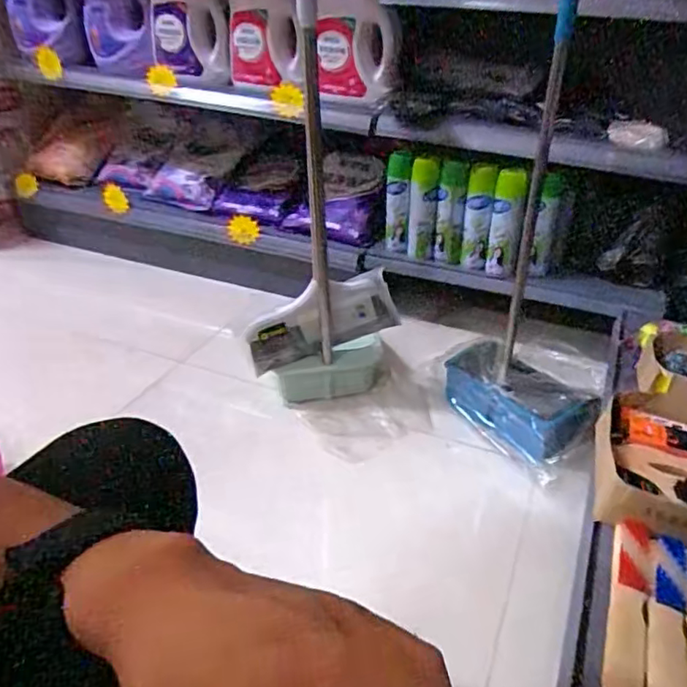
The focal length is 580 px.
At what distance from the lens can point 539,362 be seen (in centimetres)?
131.7

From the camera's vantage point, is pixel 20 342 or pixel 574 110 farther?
pixel 20 342

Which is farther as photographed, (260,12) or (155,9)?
(155,9)

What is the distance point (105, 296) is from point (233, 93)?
0.804 m

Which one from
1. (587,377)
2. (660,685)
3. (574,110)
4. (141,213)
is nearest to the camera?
(660,685)

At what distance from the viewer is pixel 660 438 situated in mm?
779

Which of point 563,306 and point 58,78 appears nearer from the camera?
point 563,306

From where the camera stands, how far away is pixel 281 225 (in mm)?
1579

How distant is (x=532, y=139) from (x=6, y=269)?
1.606 m

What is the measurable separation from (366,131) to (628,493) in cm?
98.7

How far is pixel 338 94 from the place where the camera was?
1.324 metres

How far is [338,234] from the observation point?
145.7 centimetres

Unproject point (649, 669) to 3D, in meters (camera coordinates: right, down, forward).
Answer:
(0.311, 0.328, 0.565)

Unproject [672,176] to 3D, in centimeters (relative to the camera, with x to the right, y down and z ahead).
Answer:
(68.4, -34.6, 112.1)

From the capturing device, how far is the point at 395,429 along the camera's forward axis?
1.166 metres

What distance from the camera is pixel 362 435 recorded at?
3.746 ft

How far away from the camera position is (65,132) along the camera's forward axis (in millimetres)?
1703

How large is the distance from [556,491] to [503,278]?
52.6 centimetres

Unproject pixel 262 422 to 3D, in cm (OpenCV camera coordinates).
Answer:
(-15.7, 15.9, 119.1)

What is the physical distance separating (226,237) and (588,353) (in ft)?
3.207

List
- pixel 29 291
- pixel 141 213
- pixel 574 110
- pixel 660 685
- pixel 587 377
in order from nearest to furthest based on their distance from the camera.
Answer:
1. pixel 660 685
2. pixel 574 110
3. pixel 587 377
4. pixel 141 213
5. pixel 29 291

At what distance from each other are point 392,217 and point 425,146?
0.184 m

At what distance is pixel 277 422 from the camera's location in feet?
3.894
